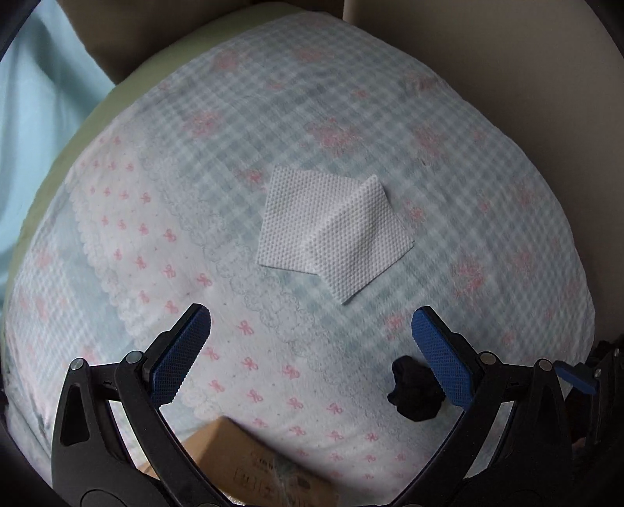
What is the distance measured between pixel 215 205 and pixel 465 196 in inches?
10.70

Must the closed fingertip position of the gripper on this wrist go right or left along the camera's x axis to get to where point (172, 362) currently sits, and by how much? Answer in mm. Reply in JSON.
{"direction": "left", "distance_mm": 53}

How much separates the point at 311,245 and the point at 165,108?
270mm

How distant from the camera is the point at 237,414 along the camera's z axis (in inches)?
7.62

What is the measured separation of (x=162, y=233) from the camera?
0.723 ft

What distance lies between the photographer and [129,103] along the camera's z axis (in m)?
0.248

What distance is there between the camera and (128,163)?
23.1cm

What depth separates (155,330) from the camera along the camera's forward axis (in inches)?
8.02

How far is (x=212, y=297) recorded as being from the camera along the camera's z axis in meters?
0.213

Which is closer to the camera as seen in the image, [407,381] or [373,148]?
[407,381]

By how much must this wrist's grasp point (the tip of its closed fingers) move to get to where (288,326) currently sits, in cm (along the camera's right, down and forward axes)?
(-2.2, 4.6, 8.0)

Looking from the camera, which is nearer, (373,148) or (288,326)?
(288,326)

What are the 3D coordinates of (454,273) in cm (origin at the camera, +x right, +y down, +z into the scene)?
(14.8, 3.6, 21.8)

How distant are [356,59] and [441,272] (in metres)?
0.294

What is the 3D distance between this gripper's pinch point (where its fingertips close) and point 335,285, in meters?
0.079

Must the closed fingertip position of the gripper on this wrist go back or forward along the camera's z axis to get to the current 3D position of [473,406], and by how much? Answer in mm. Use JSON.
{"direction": "back", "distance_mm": 87}

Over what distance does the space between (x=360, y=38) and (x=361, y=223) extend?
0.300 metres

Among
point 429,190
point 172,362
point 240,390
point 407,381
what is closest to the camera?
point 172,362

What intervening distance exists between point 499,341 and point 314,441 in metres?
0.241

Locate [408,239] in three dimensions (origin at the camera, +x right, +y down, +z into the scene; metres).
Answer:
(0.094, 0.001, 0.224)

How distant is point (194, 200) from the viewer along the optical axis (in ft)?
0.744

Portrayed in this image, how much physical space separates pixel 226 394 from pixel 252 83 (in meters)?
0.360

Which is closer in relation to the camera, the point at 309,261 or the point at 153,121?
the point at 309,261

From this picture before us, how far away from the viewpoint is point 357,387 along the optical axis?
0.201m

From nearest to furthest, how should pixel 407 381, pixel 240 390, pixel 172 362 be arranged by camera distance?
1. pixel 172 362
2. pixel 407 381
3. pixel 240 390

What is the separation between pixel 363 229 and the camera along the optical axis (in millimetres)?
214

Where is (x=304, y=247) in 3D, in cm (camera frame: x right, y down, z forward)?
(-0.8, 0.8, 22.1)
